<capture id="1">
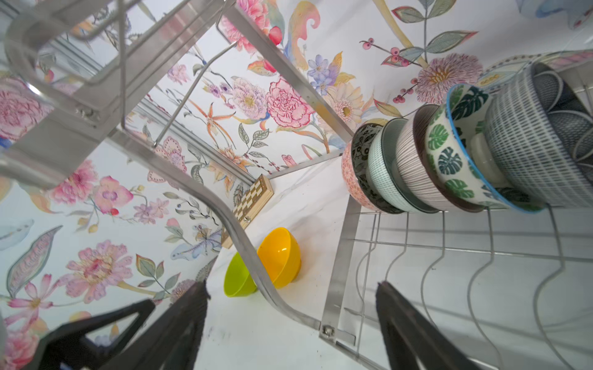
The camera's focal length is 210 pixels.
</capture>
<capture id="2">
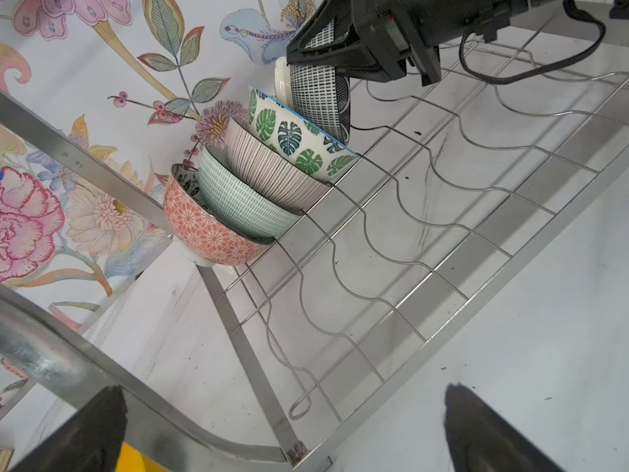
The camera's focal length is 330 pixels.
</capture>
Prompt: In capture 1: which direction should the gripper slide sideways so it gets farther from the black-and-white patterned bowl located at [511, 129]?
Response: left

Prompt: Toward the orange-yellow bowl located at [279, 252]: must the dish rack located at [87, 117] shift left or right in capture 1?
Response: right

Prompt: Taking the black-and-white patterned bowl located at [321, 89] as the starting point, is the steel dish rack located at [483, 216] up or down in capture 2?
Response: down

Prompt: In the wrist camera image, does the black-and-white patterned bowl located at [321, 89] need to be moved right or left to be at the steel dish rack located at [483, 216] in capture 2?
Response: right

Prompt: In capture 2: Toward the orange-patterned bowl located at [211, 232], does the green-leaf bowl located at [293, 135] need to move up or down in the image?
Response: down

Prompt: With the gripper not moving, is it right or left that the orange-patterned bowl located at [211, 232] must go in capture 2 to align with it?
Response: right

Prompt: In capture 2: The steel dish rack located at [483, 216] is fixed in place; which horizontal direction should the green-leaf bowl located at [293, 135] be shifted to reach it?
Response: right

